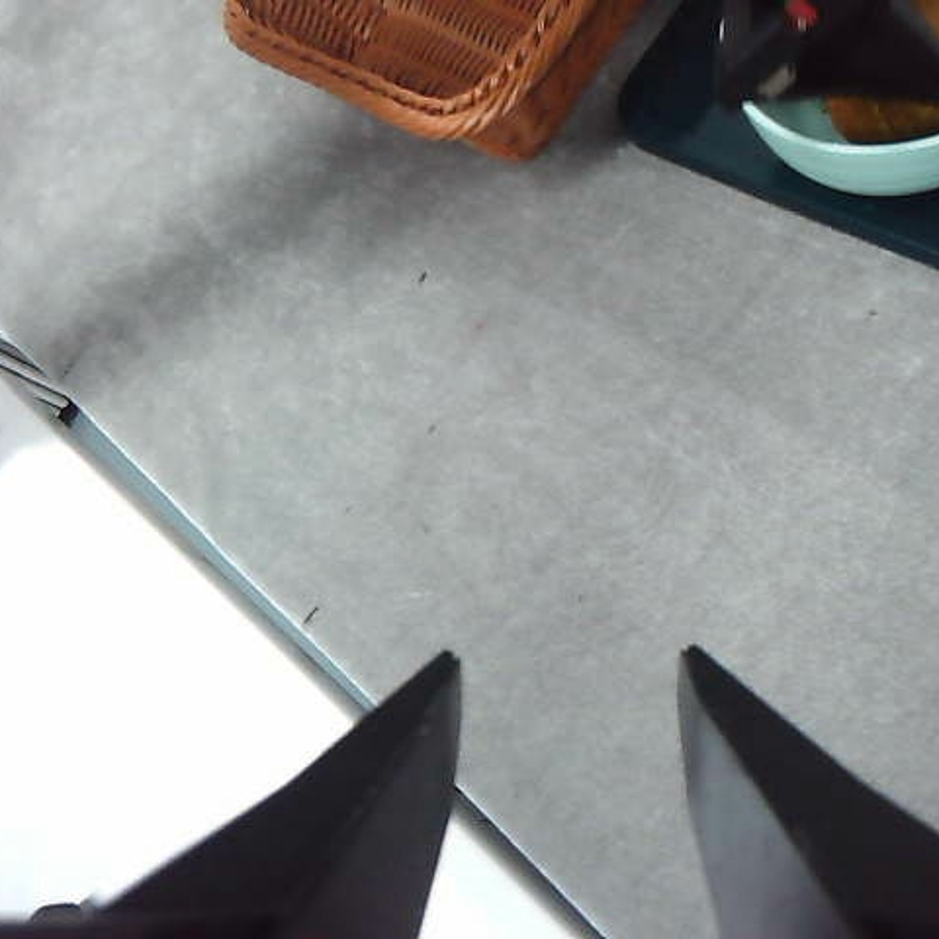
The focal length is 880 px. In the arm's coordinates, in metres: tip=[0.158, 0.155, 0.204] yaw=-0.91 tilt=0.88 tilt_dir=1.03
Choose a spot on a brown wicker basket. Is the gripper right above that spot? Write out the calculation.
Brown wicker basket: pixel (503, 98)
Spot straight below the gripper: (796, 787)
Gap right in the picture ~ -0.072 m
Gap up in the picture ~ 0.242 m
Picture right, in the arm's axes = (cos(yaw), sin(yaw)) = (cos(-0.91), sin(-0.91)) = (0.614, -0.790)
Picture up, in the arm's axes = (-sin(yaw), cos(yaw)) = (0.790, 0.614)
Move = gap right * picture right + gap up * picture up = -0.072 * (0.614, -0.790) + 0.242 * (0.790, 0.614) = (0.147, 0.205) m
Target = tip + move = (0.158, 0.155) + (0.147, 0.205) = (0.305, 0.360) m
Length of the move = sqrt(0.147**2 + 0.205**2) = 0.252 m
Lined up (within 0.02 m)? 0.252 >= 0.02, so no
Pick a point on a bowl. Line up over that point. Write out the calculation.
Bowl: pixel (922, 165)
Spot straight below the gripper: (796, 787)
Gap right in the picture ~ 0.067 m
Gap up in the picture ~ 0.181 m
Picture right, in the arm's axes = (cos(yaw), sin(yaw)) = (cos(-0.91), sin(-0.91)) = (0.614, -0.790)
Picture up, in the arm's axes = (-sin(yaw), cos(yaw)) = (0.790, 0.614)
Move = gap right * picture right + gap up * picture up = 0.067 * (0.614, -0.790) + 0.181 * (0.790, 0.614) = (0.184, 0.058) m
Target = tip + move = (0.158, 0.155) + (0.184, 0.058) = (0.342, 0.213) m
Length of the move = sqrt(0.184**2 + 0.058**2) = 0.193 m
Already lined up (within 0.02 m)? 0.193 >= 0.02, so no
